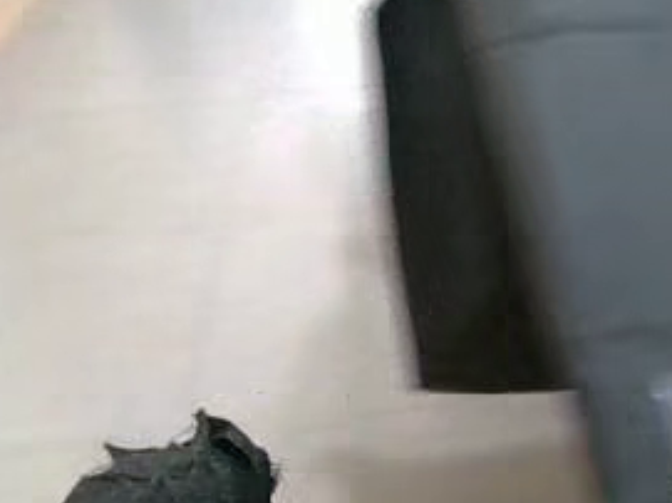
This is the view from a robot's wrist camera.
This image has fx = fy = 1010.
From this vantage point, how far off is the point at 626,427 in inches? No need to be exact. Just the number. 9
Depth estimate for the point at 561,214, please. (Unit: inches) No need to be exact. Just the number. 12
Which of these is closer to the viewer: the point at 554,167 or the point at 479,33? point at 554,167
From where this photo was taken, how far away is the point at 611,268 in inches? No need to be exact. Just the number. 11
